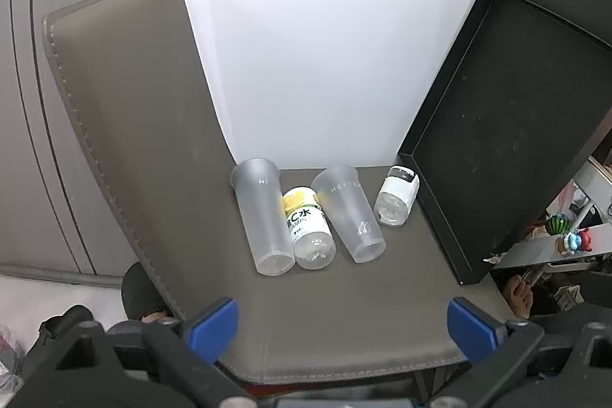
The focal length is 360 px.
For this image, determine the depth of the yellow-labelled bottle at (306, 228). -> around 53cm
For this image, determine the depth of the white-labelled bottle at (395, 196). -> around 59cm
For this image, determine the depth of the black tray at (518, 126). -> around 49cm
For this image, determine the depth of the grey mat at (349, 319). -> around 48cm
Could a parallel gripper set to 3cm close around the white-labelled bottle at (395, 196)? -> no
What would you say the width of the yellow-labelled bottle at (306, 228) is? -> around 6cm
